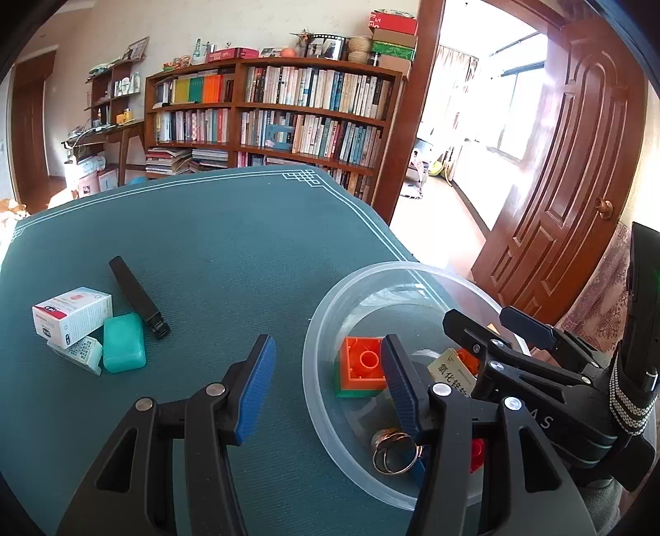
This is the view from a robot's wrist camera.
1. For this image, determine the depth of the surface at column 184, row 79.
104.5 centimetres
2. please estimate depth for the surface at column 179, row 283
22.2 centimetres
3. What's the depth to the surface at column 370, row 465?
13.1 centimetres
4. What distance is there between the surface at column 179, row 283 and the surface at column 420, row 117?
132.4 centimetres
